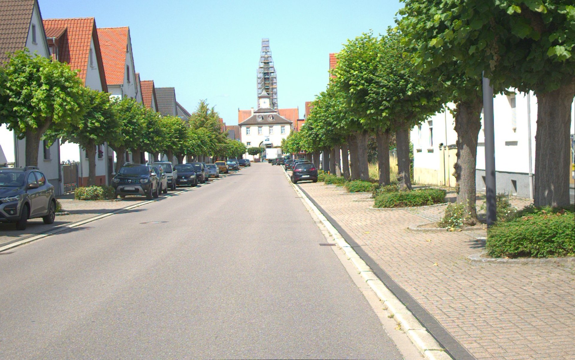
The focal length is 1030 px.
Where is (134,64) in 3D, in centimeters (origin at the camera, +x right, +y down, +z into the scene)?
(-1147, -842, 7771)

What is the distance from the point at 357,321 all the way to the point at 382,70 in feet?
64.2

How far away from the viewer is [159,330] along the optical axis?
9116mm

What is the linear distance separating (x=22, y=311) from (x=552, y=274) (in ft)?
20.0

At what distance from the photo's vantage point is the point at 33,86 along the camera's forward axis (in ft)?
105

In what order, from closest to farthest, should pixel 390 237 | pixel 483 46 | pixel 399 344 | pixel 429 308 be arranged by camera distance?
pixel 399 344, pixel 429 308, pixel 483 46, pixel 390 237

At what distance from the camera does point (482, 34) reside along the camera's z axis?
13470mm

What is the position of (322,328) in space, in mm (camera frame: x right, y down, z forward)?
(336, 1366, 9256)

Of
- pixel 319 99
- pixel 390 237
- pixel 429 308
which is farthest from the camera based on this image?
pixel 319 99

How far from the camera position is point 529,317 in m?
9.33

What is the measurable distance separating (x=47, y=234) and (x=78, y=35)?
133ft

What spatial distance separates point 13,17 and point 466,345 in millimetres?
41767

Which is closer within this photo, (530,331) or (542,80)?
(530,331)

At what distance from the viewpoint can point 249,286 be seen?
12.4 meters

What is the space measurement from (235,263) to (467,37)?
185 inches

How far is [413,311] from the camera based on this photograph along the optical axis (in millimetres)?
10161

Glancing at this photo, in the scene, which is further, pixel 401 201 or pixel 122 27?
pixel 122 27

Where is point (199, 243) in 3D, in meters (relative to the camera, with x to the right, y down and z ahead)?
(-1.55, 1.20, 18.48)

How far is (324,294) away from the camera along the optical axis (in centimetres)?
1179

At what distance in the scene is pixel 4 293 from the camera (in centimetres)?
1229

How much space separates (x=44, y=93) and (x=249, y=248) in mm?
16598

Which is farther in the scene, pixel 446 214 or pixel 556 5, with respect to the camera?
pixel 446 214

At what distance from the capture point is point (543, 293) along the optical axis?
10.7m
